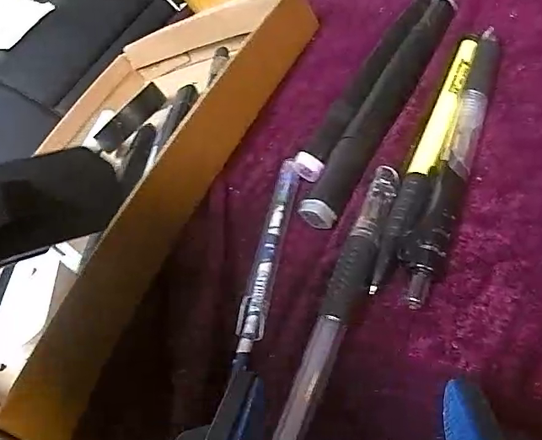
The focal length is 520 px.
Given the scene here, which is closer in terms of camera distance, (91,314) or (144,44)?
(91,314)

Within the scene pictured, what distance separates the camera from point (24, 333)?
0.746ft

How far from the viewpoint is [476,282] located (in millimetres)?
148

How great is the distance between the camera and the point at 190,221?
0.25 meters

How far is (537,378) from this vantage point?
0.12 metres

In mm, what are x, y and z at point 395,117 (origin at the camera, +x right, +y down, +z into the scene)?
(53, -44, 215)

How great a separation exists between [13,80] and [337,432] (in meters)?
1.29

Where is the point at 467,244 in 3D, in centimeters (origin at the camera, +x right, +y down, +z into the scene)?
(6.4, 0.8, 15.9)

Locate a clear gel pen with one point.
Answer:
(308, 369)

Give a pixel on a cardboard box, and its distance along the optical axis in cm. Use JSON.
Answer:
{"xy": [190, 193], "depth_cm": 24.9}

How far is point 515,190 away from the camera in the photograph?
0.16 m

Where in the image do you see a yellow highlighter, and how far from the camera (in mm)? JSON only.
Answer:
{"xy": [438, 115], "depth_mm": 196}

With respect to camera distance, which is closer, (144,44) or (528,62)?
(528,62)

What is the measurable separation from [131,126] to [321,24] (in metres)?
0.14

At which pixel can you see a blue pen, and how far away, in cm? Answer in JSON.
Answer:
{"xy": [270, 244], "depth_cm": 20.5}

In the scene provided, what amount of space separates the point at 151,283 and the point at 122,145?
0.505 ft

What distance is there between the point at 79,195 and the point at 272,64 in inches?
8.36

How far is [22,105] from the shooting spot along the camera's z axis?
3.827 ft

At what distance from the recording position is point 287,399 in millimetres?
158

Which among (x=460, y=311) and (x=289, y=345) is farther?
(x=289, y=345)

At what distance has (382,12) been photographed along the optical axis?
297mm
